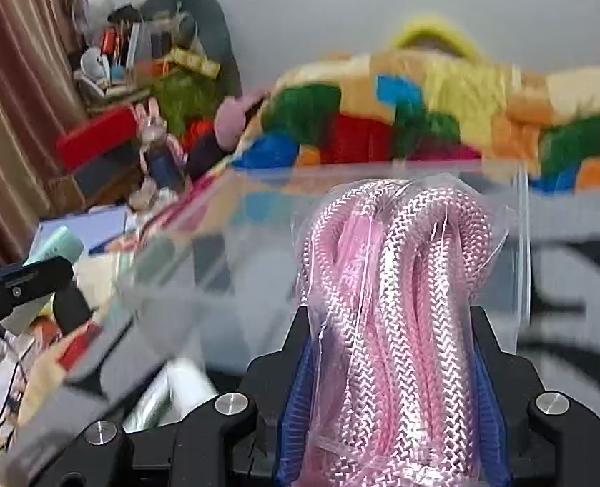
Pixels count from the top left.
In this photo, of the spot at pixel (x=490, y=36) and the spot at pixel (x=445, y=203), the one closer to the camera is the spot at pixel (x=445, y=203).
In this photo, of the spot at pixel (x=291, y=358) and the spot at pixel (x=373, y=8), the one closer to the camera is the spot at pixel (x=291, y=358).
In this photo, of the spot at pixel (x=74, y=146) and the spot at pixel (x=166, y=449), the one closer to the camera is the spot at pixel (x=166, y=449).
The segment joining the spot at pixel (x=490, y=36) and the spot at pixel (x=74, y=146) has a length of 153 cm.
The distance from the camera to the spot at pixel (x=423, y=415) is 9 cm.
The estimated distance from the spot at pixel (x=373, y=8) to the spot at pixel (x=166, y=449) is 181 cm.
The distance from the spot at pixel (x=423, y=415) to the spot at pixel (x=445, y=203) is 6 cm.
